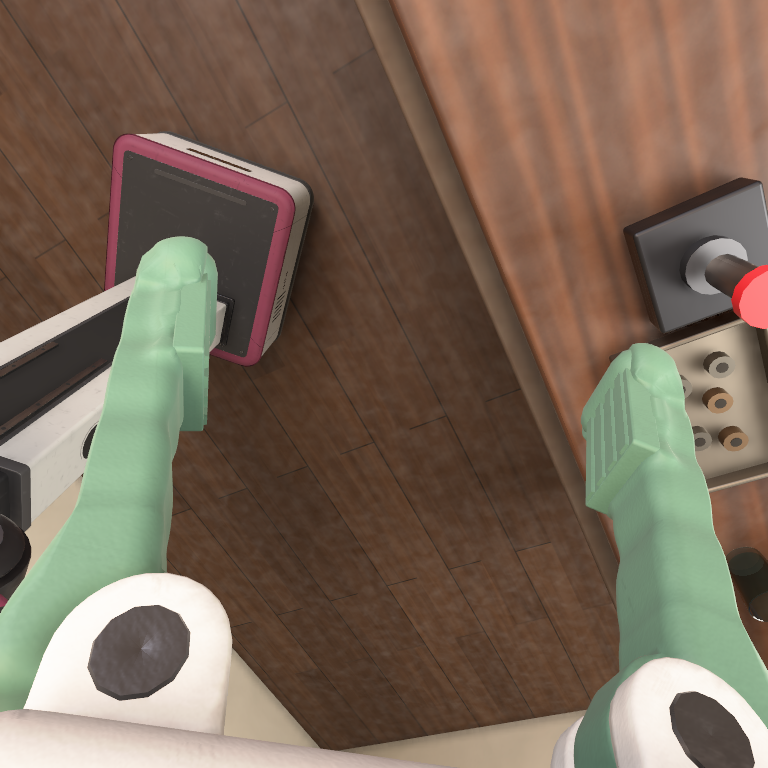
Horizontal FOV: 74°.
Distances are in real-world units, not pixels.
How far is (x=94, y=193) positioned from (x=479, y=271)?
46.16 inches

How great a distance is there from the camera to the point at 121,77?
3.883 feet

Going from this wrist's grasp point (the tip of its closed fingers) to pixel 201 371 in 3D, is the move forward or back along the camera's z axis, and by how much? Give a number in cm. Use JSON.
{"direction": "back", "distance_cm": 3.8}

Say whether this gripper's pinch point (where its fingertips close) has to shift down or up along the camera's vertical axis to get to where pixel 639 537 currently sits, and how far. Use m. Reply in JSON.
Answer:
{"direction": "down", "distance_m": 0.041}

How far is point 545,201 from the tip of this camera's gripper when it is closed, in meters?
0.436

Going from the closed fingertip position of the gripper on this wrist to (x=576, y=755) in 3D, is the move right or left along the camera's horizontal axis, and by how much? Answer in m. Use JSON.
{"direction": "right", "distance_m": 0.018}

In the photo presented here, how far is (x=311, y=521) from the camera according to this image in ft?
5.709

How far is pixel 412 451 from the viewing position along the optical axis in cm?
156.3

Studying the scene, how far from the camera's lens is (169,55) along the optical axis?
3.779 feet

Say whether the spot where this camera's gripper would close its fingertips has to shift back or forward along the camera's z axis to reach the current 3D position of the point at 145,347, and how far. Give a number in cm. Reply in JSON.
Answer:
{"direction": "back", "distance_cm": 4.2}

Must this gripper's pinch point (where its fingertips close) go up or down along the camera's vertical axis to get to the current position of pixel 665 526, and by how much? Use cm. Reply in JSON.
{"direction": "down", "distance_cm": 3.7}

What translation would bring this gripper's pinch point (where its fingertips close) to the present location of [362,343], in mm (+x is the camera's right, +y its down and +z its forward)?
(-68, -100, 1284)

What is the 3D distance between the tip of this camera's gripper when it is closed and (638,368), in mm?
55

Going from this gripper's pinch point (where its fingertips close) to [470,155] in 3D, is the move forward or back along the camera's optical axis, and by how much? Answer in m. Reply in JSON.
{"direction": "forward", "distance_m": 0.361}

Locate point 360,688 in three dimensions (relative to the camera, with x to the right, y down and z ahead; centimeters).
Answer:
(-9.8, 126.9, 213.2)

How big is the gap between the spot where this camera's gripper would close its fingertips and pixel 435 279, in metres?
1.213

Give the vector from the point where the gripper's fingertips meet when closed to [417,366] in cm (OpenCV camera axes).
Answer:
(8.6, -3.7, 129.7)

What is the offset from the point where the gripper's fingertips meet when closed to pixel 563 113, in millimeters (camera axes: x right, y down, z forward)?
(158, -237, 337)

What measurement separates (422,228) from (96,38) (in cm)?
84.9

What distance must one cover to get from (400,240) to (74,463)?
0.877 metres
